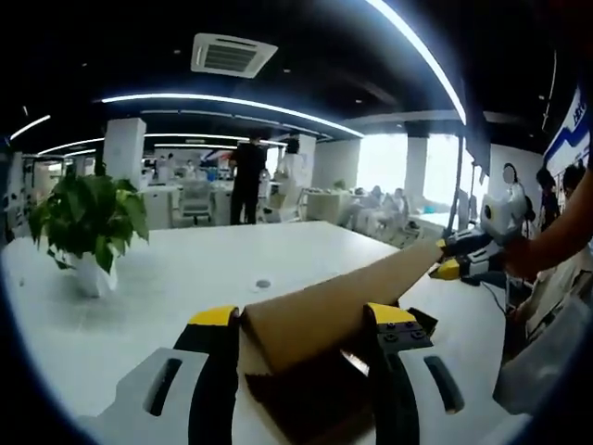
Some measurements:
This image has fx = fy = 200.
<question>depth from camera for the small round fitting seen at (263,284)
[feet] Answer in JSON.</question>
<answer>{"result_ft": 1.6}</answer>
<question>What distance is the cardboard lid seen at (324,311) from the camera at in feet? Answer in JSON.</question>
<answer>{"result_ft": 0.3}</answer>
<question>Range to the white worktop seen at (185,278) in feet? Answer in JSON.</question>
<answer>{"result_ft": 1.5}</answer>
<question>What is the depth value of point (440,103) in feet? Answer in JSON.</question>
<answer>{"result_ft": 8.2}</answer>
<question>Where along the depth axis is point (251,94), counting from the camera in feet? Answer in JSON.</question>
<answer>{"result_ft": 11.0}</answer>
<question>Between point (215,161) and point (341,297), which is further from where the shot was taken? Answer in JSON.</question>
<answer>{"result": "point (215,161)"}</answer>
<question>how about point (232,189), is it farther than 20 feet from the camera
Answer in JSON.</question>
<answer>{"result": false}</answer>
